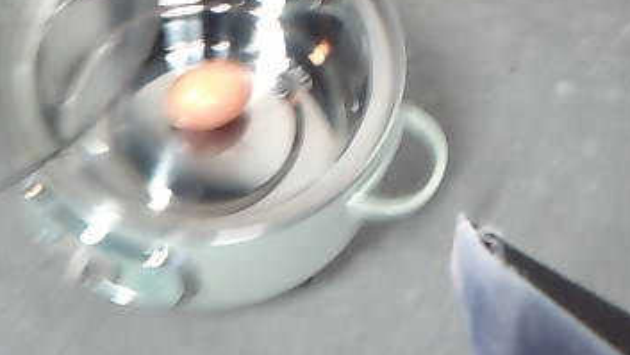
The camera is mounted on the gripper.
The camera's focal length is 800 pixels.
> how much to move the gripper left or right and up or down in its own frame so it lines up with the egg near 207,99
left: 1.9cm / down: 12.4cm
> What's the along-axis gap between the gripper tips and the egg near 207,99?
36.7cm
